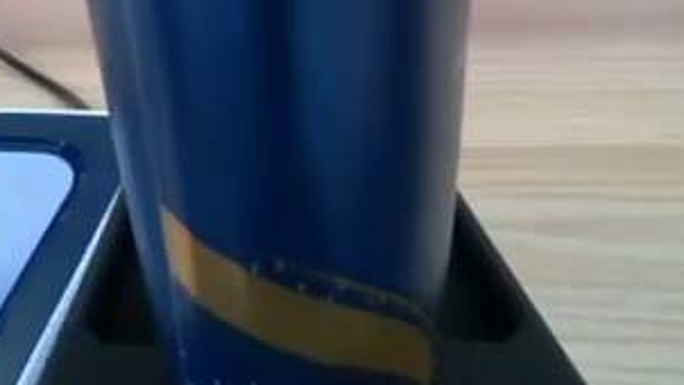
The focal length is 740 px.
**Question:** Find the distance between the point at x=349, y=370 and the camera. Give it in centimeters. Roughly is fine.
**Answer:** 6 centimeters

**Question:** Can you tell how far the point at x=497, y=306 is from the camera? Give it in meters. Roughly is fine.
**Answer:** 0.09 meters

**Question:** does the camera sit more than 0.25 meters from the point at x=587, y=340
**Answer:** nope

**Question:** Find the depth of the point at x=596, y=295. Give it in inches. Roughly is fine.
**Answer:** 8 inches

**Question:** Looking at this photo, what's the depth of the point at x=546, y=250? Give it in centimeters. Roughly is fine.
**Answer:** 22 centimeters

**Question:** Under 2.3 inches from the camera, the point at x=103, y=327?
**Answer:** nope

